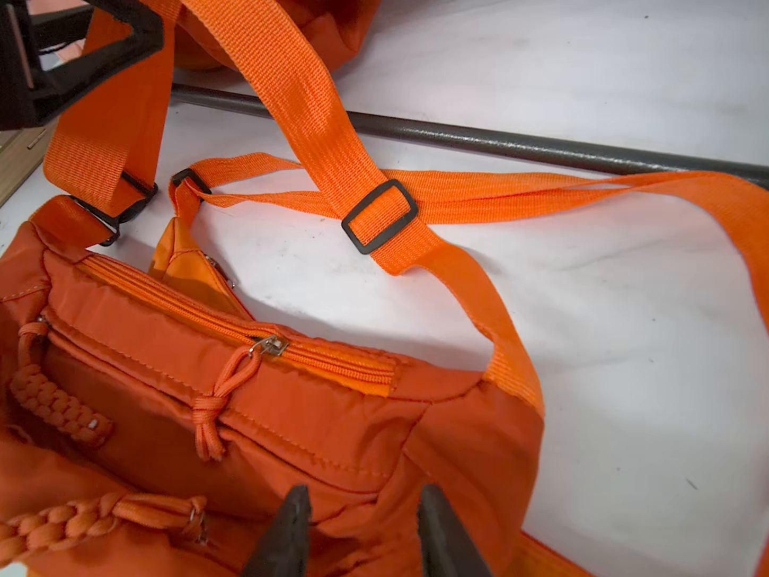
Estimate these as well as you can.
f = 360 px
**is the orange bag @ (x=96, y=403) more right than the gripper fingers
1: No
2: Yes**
1

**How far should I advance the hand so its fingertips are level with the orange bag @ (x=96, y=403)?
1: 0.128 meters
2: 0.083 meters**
2

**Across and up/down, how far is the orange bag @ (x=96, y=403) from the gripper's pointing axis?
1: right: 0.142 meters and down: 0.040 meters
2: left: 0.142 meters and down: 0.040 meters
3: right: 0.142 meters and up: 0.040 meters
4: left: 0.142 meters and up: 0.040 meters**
2

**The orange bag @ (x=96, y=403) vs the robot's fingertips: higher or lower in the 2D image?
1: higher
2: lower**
1

